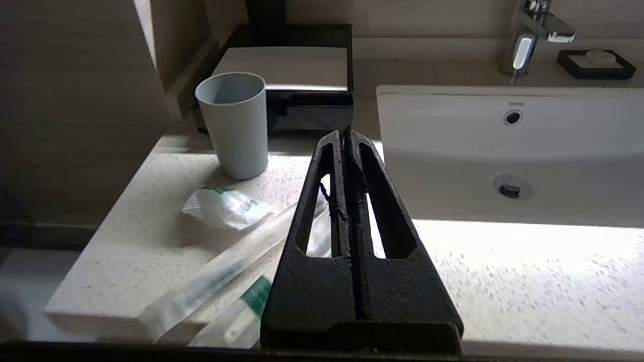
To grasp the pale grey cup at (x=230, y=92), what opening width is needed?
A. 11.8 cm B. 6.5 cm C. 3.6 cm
B. 6.5 cm
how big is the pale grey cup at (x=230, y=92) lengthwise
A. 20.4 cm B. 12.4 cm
B. 12.4 cm
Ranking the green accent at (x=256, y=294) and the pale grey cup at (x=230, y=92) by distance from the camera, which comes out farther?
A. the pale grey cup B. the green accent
A. the pale grey cup
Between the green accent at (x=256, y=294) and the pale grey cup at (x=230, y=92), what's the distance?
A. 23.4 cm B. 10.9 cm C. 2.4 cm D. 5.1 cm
A. 23.4 cm
